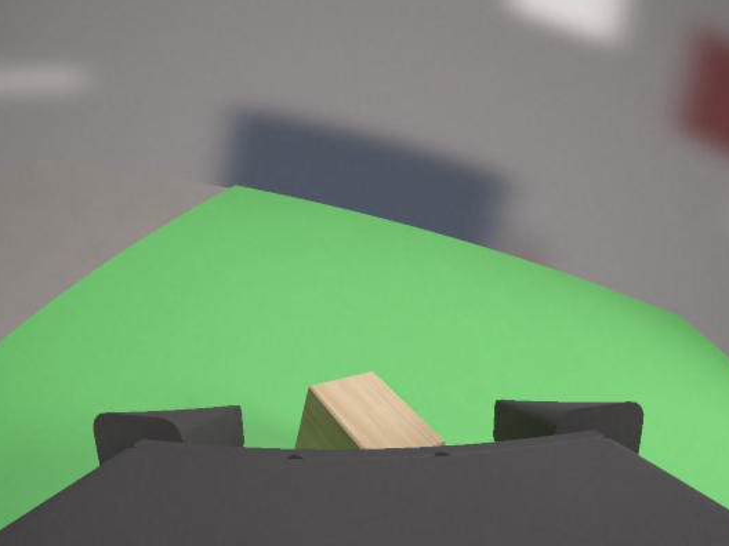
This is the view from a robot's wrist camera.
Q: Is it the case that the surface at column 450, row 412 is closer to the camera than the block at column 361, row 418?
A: no
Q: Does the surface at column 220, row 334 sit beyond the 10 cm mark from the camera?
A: yes
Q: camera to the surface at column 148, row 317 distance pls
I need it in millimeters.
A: roughly 242 mm
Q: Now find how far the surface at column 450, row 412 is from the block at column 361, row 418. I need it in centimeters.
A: roughly 11.7 cm
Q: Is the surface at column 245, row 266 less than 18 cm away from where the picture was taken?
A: no
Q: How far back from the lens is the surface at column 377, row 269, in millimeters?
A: roughly 438 mm
